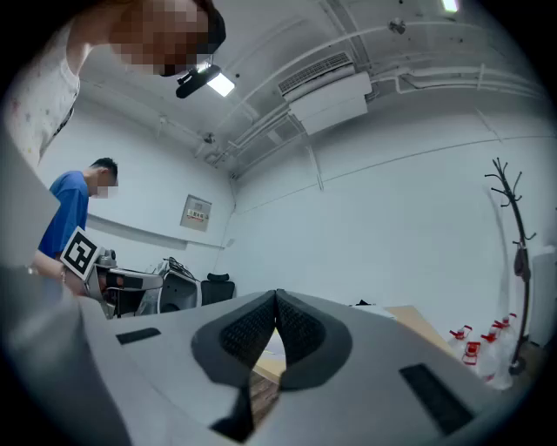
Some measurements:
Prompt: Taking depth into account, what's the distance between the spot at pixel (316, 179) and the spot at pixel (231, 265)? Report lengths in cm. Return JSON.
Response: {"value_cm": 183.8}

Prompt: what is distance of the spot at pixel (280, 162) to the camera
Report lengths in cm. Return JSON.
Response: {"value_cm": 204.7}

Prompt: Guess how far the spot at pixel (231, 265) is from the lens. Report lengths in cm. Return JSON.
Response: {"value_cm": 208.2}

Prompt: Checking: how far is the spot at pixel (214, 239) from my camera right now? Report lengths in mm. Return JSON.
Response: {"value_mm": 2073}

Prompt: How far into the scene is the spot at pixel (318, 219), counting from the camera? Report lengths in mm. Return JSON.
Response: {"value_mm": 1402}

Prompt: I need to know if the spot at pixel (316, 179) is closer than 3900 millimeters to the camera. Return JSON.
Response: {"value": true}

